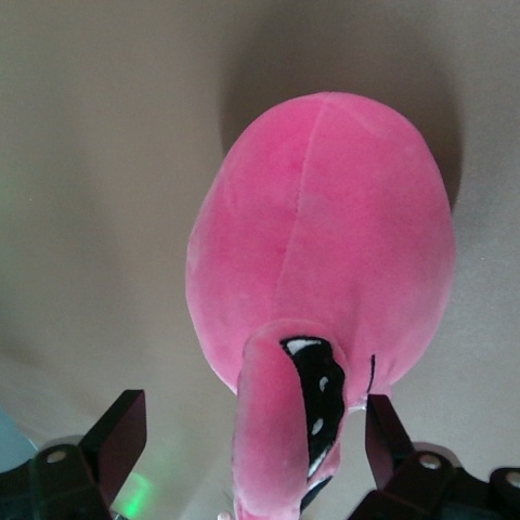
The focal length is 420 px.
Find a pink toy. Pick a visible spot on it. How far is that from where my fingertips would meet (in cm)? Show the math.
Where the fingertips would meet: pixel (255, 423), depth ≈ 16.4 cm
Pink toy: pixel (320, 254), depth ≈ 16.4 cm
Forward = object depth - fingertip depth = 16.4 - 16.4 = 0.0 cm
Right of the fingertips ≈ 2.5 cm
Down from the fingertips ≈ -6.6 cm
Distance = sqrt(forward^2 + right^2 + down^2) = sqrt(0.0^2 + 2.5^2 + (-6.6)^2) = 7.1 cm
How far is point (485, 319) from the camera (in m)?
0.283
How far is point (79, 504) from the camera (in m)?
0.084
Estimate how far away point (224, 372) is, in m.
0.204
